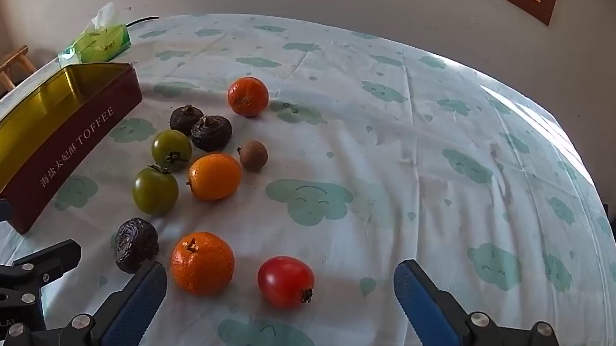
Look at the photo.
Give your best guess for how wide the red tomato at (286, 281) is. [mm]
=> Around 34 mm across.
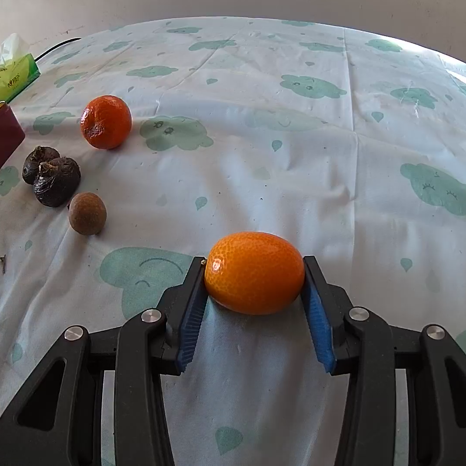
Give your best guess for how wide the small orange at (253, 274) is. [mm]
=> Around 40 mm across.
